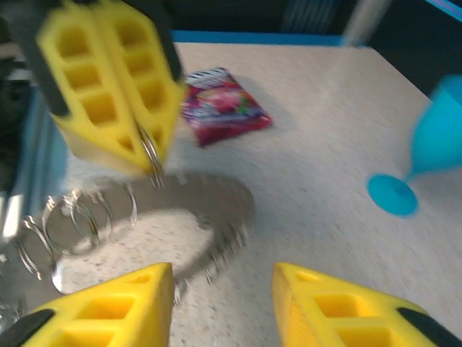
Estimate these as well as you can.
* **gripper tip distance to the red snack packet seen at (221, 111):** 366mm
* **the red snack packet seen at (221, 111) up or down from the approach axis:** down
